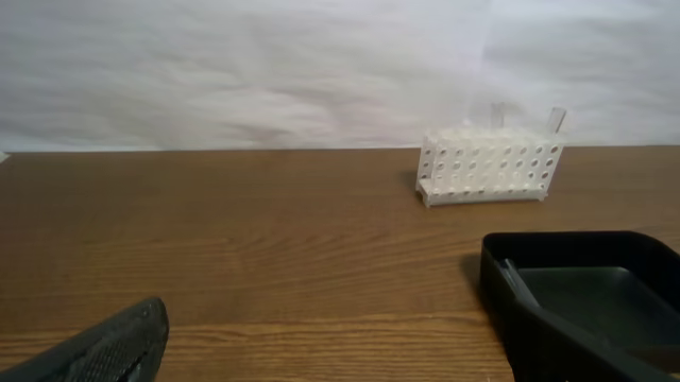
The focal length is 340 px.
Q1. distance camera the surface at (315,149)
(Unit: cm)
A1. 63.4

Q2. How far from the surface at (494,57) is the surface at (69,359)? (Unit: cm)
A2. 65.0

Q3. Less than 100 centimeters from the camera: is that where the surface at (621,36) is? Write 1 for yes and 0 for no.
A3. 1

